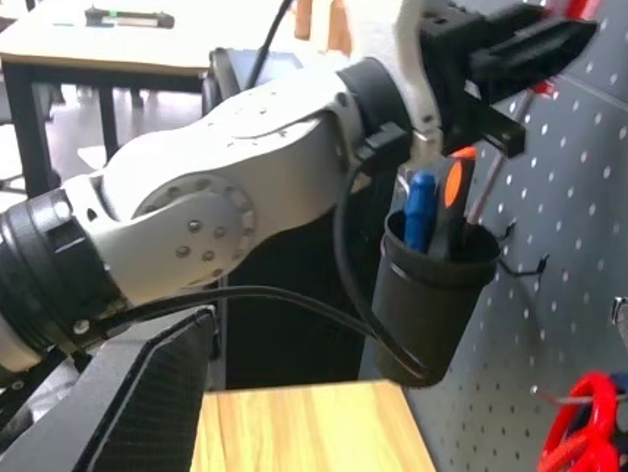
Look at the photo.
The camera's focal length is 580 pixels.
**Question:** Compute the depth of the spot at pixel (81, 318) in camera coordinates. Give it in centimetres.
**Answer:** 24.4 cm

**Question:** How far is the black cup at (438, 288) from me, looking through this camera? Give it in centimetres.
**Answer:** 36.9 cm

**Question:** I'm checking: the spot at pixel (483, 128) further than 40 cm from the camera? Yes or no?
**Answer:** No

